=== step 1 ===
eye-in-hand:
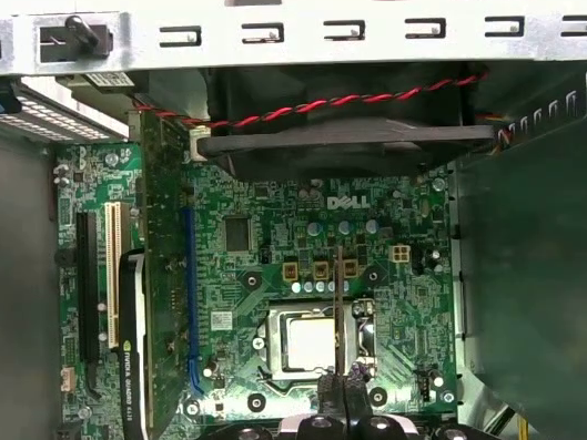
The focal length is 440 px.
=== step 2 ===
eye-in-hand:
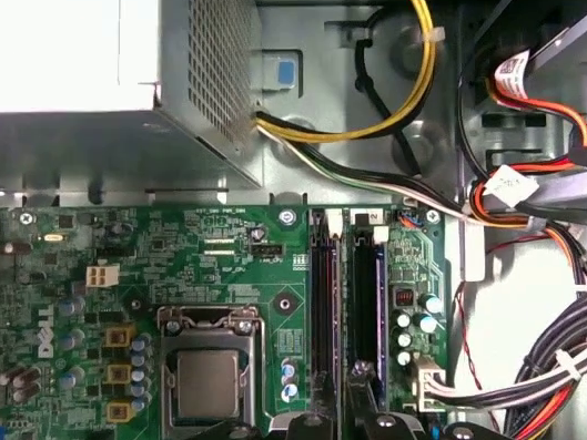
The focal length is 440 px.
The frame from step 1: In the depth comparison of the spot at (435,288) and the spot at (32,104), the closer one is the spot at (32,104).
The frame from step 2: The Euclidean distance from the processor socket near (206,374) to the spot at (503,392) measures 0.13 metres.
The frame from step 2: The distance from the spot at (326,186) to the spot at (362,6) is 0.10 metres.
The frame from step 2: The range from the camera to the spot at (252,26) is 0.20 metres.
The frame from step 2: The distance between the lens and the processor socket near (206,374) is 0.22 metres.
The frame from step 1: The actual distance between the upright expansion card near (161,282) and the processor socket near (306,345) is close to 0.10 metres.
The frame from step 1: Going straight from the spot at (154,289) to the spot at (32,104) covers 0.10 metres.
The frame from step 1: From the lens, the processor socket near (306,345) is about 0.27 metres away.
